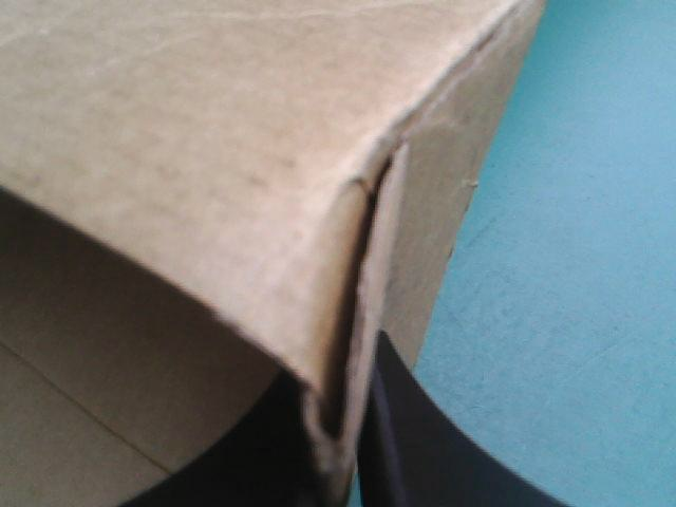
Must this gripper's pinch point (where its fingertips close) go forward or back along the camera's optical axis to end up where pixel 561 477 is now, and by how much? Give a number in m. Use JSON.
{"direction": "forward", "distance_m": 0.098}

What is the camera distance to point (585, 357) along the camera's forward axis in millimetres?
248

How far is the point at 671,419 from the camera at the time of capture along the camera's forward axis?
233 millimetres

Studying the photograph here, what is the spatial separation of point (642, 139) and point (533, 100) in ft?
0.225

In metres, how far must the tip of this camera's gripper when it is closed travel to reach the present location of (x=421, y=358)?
0.135

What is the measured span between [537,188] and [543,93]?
0.081 metres

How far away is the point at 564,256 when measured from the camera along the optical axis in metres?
0.279

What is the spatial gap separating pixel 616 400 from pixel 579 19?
0.929 feet

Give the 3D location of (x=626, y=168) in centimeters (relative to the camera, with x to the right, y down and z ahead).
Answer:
(17.2, -3.6, 31.2)

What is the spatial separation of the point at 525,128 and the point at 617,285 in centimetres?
11.3

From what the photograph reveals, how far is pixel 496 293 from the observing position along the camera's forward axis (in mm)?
267

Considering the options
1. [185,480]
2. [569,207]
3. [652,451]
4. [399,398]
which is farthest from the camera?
[569,207]

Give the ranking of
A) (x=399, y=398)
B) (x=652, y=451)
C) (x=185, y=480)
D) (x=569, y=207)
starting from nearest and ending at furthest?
1. (x=185, y=480)
2. (x=399, y=398)
3. (x=652, y=451)
4. (x=569, y=207)

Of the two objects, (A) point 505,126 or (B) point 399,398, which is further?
(A) point 505,126

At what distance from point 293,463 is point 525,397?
7.81 inches

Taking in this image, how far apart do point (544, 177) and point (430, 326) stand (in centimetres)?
12.0

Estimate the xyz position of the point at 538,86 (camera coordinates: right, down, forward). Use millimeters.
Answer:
(134, -95, 351)

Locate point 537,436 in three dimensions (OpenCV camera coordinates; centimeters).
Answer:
(8.7, 9.0, 22.9)

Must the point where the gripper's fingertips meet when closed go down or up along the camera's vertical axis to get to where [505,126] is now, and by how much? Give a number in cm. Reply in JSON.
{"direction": "up", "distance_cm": 9.7}

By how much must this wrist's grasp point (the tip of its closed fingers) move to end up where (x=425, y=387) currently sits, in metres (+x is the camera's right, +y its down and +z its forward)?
(0.039, 0.041, 0.119)

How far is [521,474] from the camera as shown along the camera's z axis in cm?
22.1

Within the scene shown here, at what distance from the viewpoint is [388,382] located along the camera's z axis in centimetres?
9.3

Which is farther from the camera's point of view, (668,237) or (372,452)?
(668,237)

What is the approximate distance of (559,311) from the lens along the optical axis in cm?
26.1

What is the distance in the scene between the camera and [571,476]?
220mm

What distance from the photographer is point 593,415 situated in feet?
0.767
